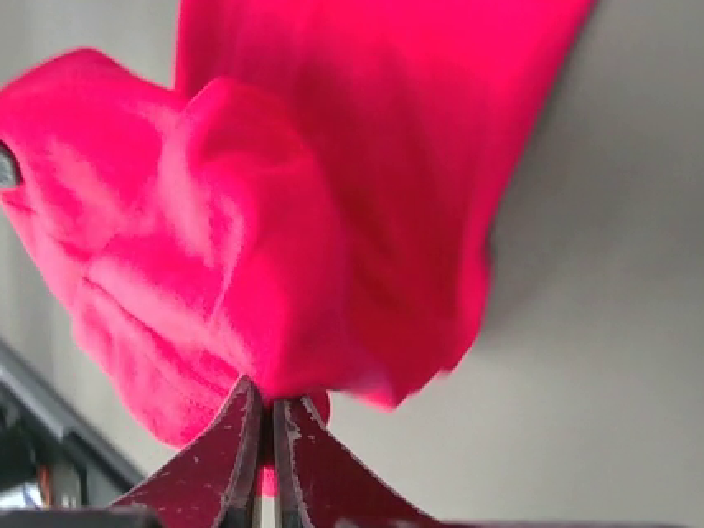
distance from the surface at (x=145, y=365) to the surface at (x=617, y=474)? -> approximately 16.0 cm
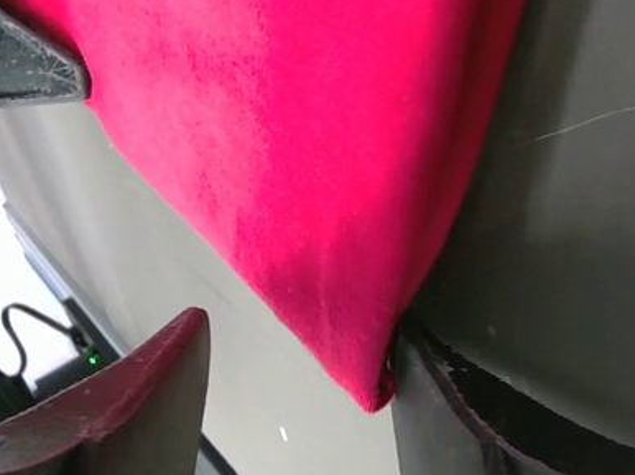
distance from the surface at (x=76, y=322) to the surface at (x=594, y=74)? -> approximately 60.8 cm
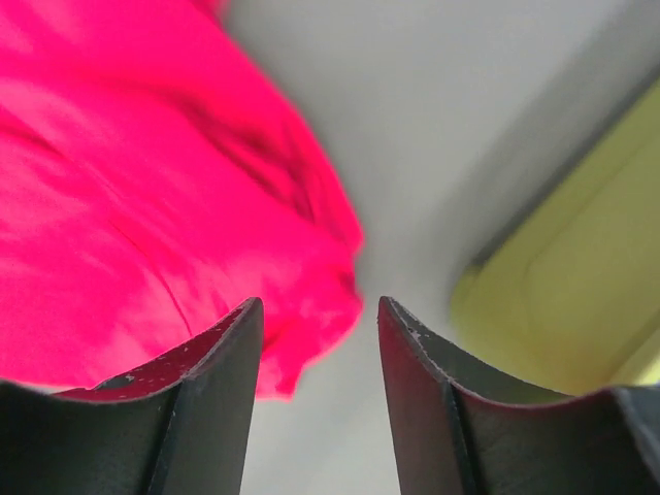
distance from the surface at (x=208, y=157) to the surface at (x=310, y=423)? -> approximately 24.1 cm
